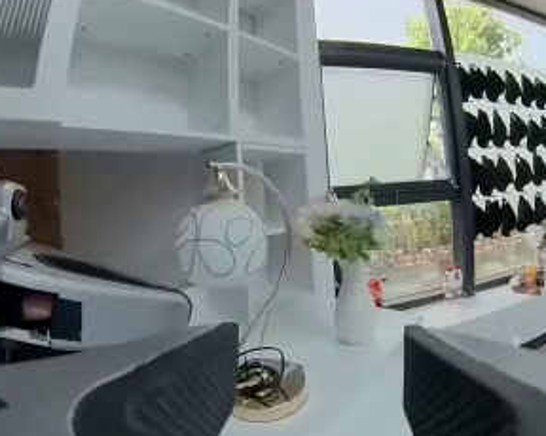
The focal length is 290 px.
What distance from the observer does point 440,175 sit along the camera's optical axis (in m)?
1.61

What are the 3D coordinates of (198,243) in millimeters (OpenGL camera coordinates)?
(-96, -33, -370)

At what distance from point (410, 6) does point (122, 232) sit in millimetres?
2187

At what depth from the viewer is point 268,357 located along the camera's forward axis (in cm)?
62.3

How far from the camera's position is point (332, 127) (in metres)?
1.56

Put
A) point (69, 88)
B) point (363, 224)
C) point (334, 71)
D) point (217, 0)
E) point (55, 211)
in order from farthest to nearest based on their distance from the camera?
point (334, 71) > point (55, 211) > point (217, 0) > point (69, 88) > point (363, 224)

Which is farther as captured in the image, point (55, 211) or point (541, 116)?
point (541, 116)

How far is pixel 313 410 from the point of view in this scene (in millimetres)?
437

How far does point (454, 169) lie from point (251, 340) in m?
1.53

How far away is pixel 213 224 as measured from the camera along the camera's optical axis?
0.38 metres

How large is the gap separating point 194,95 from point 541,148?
2443 mm

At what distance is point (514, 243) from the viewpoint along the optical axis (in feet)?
5.52

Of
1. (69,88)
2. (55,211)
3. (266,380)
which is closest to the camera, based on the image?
(266,380)

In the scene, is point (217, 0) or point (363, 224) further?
point (217, 0)

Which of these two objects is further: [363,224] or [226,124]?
[226,124]

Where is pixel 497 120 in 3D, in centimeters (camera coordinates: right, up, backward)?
(155.0, 65.9, -156.2)

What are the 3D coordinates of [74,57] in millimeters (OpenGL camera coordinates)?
(-563, 424, -658)

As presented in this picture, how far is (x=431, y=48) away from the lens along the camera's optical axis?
1537 mm

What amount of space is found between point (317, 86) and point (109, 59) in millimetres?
798

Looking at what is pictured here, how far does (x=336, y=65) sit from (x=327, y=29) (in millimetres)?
256

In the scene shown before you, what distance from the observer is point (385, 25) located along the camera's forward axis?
1516mm

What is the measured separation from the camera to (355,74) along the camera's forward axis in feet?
5.07

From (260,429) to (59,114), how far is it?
639 millimetres
